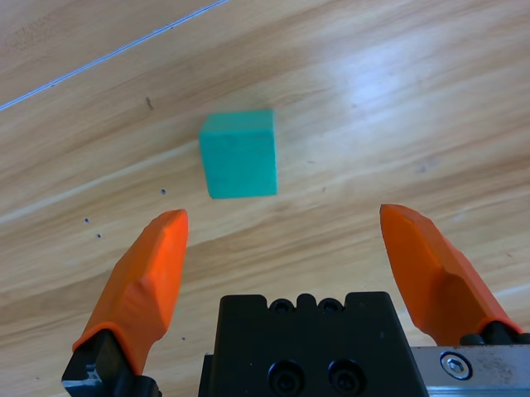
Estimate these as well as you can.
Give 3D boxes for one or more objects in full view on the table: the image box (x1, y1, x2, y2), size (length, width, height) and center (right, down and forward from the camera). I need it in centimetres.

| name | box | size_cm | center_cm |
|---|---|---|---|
| teal cube | [200, 109, 277, 198] | [4.0, 4.0, 4.2] | [-1.3, -2.9, 19.6] |

